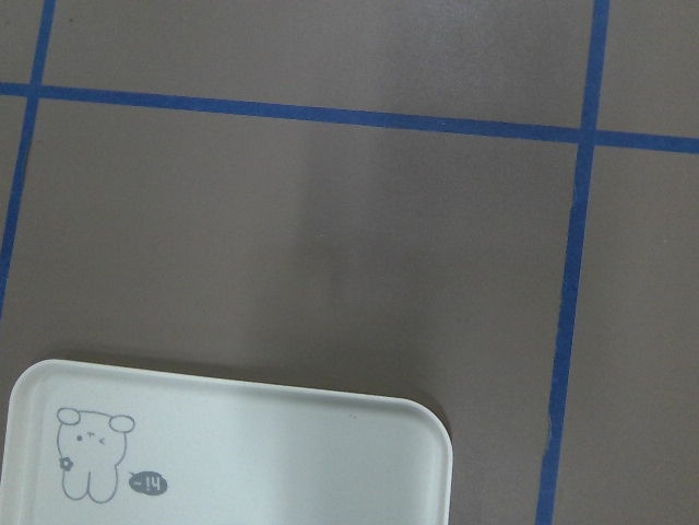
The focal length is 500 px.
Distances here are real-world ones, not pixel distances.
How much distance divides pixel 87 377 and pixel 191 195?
0.495 feet

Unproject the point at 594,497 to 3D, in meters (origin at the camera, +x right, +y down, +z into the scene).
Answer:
(0.156, 0.150, 0.319)

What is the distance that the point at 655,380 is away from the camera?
0.32m

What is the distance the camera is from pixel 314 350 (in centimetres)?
34.7

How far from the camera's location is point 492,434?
0.33m

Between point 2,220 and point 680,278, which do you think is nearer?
point 680,278

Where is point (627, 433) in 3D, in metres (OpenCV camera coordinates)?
(0.176, 0.110, 0.319)

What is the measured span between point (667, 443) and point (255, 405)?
26.8 centimetres

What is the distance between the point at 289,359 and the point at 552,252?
7.48 inches

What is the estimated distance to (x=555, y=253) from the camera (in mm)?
331

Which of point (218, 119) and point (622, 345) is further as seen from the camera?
point (218, 119)

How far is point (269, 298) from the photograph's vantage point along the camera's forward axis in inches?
13.90

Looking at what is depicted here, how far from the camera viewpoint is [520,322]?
0.33 metres

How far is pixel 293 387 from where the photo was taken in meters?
0.34

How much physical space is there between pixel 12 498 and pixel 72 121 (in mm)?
278

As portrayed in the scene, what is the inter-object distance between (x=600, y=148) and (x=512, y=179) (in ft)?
0.20

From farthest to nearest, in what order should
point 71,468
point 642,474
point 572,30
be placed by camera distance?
point 71,468 > point 572,30 > point 642,474

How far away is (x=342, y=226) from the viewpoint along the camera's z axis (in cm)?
34.9

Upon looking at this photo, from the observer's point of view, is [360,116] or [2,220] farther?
[2,220]

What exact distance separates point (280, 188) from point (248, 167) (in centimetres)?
2.8

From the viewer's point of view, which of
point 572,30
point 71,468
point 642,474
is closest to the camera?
point 642,474

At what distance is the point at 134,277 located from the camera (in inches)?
14.41

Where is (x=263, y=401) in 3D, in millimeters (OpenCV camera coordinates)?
(-59, 97, 346)
